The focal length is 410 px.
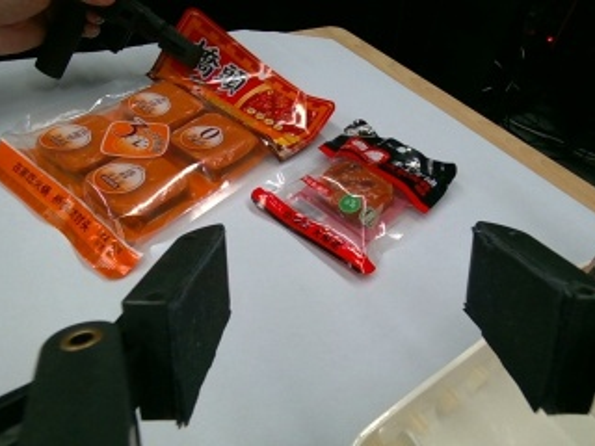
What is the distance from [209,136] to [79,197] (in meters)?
0.12

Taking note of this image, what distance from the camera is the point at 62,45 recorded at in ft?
1.27

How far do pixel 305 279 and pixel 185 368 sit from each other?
21.2cm

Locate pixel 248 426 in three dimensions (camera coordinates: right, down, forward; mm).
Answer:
(-26, 107, 213)

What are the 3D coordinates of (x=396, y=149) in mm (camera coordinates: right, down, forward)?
(95, -70, 380)

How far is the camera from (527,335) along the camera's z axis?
0.246ft

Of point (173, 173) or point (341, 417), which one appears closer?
point (341, 417)

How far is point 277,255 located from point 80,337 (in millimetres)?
230

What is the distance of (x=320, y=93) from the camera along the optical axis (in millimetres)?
466

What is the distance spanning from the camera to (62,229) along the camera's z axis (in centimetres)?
29.4

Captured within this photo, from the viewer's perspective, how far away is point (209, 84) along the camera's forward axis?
1.400 feet

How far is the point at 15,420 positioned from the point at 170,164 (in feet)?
0.95

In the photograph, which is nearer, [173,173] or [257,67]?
[173,173]

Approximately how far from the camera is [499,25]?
54.41 inches

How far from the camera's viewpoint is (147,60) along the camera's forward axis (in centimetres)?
47.9

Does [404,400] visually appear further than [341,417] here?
No

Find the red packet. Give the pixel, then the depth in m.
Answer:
(248, 88), 0.420 m

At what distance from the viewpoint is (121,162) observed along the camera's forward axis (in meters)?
0.33
